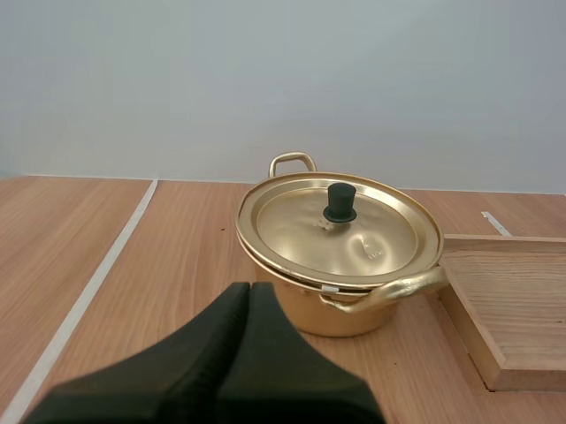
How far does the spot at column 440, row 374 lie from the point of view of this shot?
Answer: 250 millimetres
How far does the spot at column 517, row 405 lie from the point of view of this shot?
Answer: 234 millimetres
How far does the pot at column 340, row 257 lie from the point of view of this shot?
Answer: 246 millimetres
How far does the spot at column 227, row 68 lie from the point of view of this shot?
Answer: 407 millimetres
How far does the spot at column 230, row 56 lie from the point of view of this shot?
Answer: 400 millimetres
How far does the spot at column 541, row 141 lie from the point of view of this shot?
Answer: 475 millimetres
